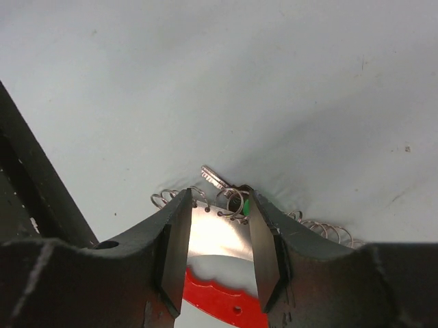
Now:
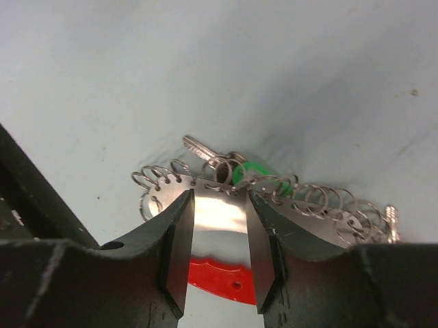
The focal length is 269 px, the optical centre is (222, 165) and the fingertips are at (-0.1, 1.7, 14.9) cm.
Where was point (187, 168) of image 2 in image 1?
[203, 195]
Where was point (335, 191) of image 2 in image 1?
[334, 229]
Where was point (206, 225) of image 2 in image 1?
[213, 249]
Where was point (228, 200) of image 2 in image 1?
[238, 227]
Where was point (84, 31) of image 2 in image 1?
[123, 67]
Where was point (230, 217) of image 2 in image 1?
[237, 244]
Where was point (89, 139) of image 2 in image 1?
[114, 159]
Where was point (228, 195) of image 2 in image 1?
[239, 224]
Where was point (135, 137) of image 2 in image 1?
[158, 162]
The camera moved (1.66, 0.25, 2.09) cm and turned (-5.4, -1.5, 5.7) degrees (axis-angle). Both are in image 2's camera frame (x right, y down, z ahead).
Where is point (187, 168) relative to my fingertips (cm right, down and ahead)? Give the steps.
In image 1: (203, 195)
Lens distortion: small
Without the rotation = (203, 195) rotated by (5.4, 1.5, -5.7) degrees = (212, 171)
Parallax in x = 212 − 187 = 25 px
Pixels from centre = 212 − 222 = -10 px
Depth = (focal length × move right − pixels from centre × move ahead) / parallax = (269 × 1.66 − (-10) × 2.09) / 25 = (446.54 − (-20.9)) / 25 = 467.44 / 25 = 18.7 cm
Right of the camera = (x − centre x) × depth / focal length = (187 − 222) × 18.7 / 269 = -2.4 cm
Down from the camera = (y − centre y) × depth / focal length = (168 − 165) × 18.7 / 269 = 0.2 cm
From the fingertips = (right, down, depth) − fingertips = (-2.4, 0.2, 18.7) − (-0.1, 1.7, 14.9) = (-2.3, -1.5, 3.8) cm
Would closing now pinch that exact spot? no
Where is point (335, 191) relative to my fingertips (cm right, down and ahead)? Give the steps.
In image 1: (334, 229)
Lens distortion: small
Without the rotation = (334, 229) rotated by (5.4, 1.5, -5.7) degrees = (345, 192)
Parallax in x = 345 − 335 = 10 px
Pixels from centre = 345 − 222 = 123 px
Depth = (focal length × move right − pixels from centre × move ahead) / parallax = (269 × 1.66 − 123 × 2.09) / 10 = (446.54 − 257.07) / 10 = 189.47 / 10 = 18.9 cm
Right of the camera = (x − centre x) × depth / focal length = (335 − 222) × 18.9 / 269 = 7.9 cm
Down from the camera = (y − centre y) × depth / focal length = (191 − 165) × 18.9 / 269 = 1.8 cm
From the fingertips = (right, down, depth) − fingertips = (7.9, 1.8, 18.9) − (-0.1, 1.7, 14.9) = (8.0, 0.1, 4.0) cm
Would closing now pinch that exact spot? no
